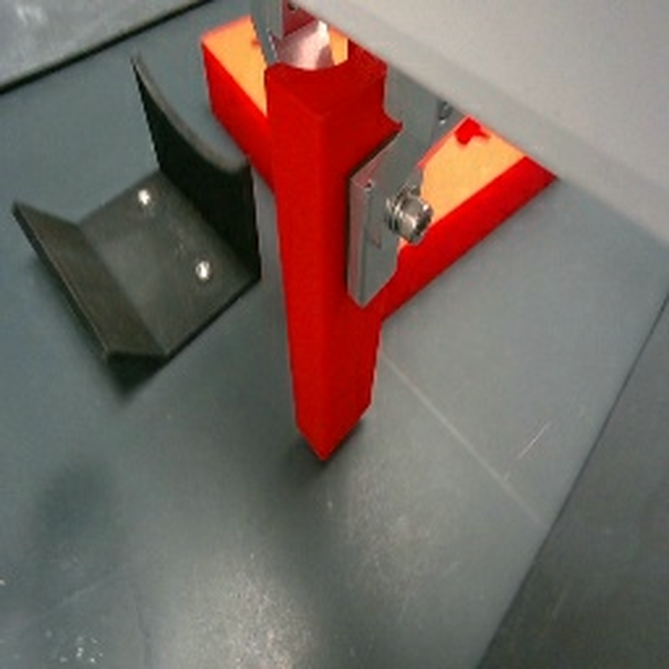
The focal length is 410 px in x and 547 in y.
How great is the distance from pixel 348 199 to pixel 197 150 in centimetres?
15.5

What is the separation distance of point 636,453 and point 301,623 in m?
0.186

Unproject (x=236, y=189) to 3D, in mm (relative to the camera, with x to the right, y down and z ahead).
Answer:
(-53, -64, 241)

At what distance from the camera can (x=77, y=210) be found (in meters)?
0.310

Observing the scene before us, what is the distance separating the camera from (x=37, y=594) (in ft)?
0.640

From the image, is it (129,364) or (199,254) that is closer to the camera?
(129,364)

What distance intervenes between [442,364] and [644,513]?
0.376 ft

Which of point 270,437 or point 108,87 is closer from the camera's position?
point 270,437

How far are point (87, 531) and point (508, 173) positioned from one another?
0.304m

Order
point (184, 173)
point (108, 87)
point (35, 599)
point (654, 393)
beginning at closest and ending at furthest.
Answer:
point (35, 599), point (654, 393), point (184, 173), point (108, 87)

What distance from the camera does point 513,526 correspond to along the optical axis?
0.717 ft

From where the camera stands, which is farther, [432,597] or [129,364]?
[129,364]

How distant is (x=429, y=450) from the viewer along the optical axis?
23.6 cm

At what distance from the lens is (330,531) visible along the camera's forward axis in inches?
8.43

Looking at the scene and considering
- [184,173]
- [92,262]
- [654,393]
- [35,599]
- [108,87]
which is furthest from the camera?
[108,87]

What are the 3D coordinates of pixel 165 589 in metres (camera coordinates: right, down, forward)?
(-0.079, 0.094, 0.199)

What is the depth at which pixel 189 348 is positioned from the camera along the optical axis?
10.23 inches

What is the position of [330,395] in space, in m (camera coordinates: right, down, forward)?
(0.002, 0.023, 0.208)

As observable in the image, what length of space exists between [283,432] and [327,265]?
0.357ft

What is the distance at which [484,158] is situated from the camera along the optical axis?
0.906 feet

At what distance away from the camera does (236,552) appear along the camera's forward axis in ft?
0.682

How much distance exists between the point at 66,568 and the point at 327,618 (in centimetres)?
13.1

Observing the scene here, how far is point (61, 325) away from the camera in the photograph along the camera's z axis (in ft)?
0.864
